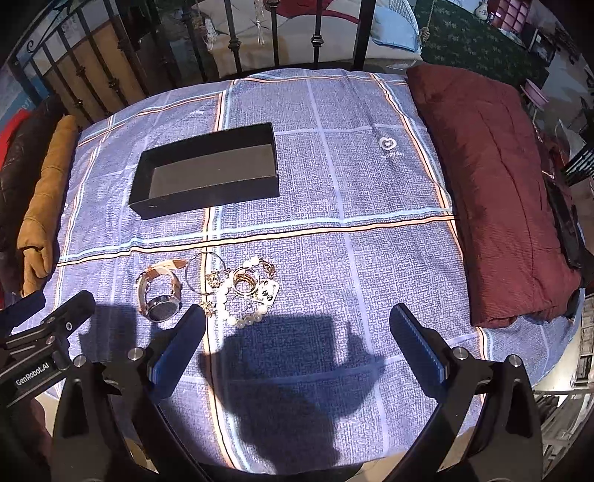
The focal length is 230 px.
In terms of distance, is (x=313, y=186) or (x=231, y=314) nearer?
(x=231, y=314)

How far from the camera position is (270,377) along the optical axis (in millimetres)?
192

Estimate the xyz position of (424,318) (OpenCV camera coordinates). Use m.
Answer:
(0.140, 0.086, 0.211)

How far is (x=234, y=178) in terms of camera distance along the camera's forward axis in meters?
0.29

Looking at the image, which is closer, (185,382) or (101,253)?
(185,382)

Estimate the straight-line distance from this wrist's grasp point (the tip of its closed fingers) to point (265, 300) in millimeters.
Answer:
99

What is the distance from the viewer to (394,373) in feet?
0.62

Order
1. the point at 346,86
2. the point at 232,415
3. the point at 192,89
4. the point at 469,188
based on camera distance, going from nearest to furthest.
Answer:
the point at 232,415, the point at 469,188, the point at 346,86, the point at 192,89

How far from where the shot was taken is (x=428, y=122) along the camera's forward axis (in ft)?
1.00

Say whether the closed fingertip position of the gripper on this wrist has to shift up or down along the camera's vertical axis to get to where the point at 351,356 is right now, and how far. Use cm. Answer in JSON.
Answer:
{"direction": "down", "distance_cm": 7.9}

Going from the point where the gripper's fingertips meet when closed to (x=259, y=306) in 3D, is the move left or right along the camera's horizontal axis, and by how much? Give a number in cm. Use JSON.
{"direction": "left", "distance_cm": 3.8}

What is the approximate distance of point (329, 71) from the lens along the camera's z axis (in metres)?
0.39

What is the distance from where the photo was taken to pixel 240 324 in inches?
8.52

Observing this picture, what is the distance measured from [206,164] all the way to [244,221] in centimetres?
11.5

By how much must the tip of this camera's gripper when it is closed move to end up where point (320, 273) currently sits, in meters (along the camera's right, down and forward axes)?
(0.025, -0.001, 0.109)

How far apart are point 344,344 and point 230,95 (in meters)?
0.43

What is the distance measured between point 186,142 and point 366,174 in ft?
0.84

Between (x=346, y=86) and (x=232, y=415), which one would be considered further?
(x=346, y=86)

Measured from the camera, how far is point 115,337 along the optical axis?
0.20 metres

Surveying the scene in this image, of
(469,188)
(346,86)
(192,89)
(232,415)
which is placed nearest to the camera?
(232,415)

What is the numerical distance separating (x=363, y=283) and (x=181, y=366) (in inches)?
7.75

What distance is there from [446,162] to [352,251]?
0.21 metres

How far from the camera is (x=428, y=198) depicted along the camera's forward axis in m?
0.27

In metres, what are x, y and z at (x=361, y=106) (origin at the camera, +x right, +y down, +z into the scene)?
(0.112, -0.230, 0.334)

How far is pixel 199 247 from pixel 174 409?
7.67 inches

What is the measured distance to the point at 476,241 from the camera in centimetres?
20.8

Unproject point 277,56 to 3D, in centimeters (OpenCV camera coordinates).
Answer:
(-5.4, -51.9, 49.2)
